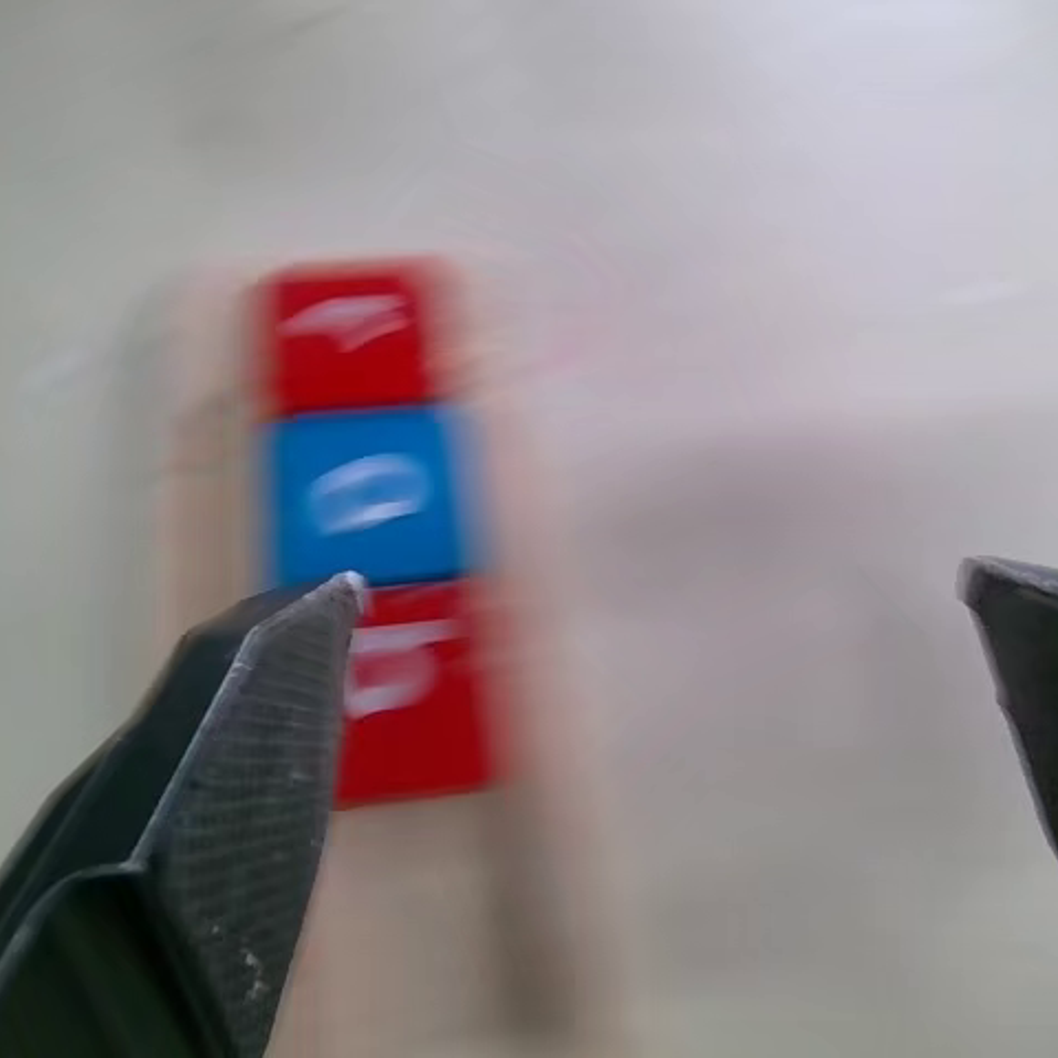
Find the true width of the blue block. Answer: Approx. 29mm
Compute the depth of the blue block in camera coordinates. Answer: Approx. 140mm
